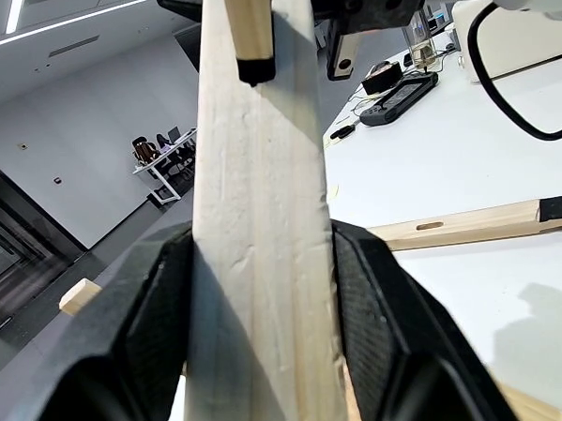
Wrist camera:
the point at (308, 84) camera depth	95 mm
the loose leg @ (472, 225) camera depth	326 mm
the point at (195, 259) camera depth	77 mm
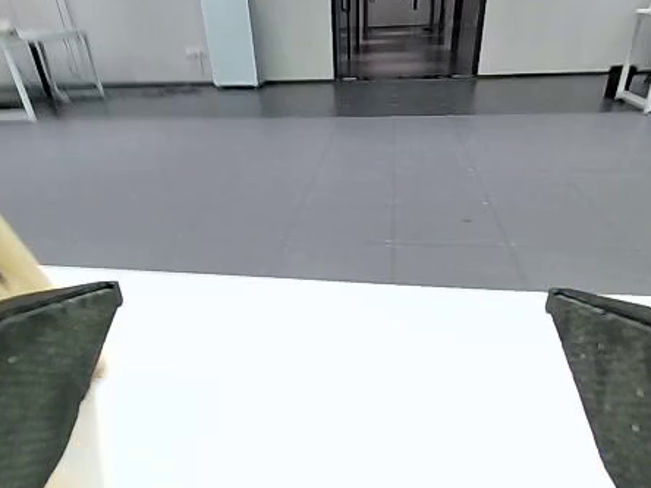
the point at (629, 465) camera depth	70 mm
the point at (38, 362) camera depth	73 mm
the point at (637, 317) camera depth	70 mm
